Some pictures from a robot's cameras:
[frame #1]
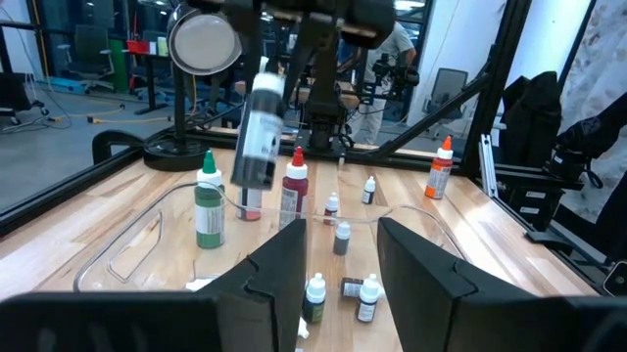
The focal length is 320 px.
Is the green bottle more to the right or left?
left
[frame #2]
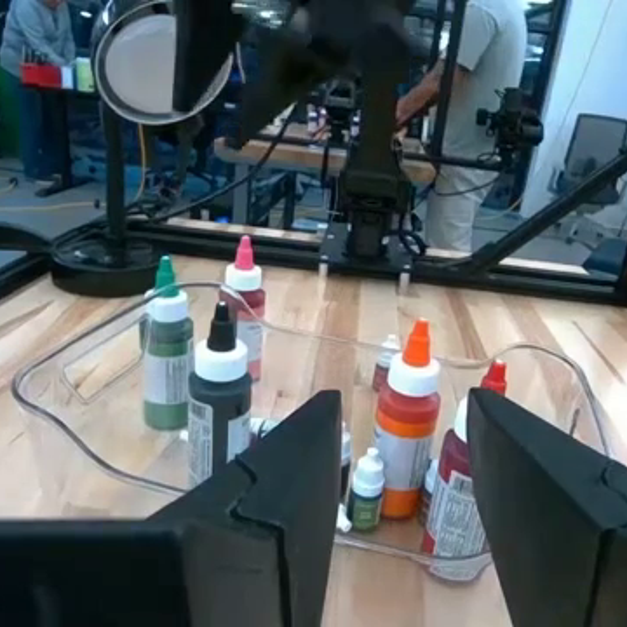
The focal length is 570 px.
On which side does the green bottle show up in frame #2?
left
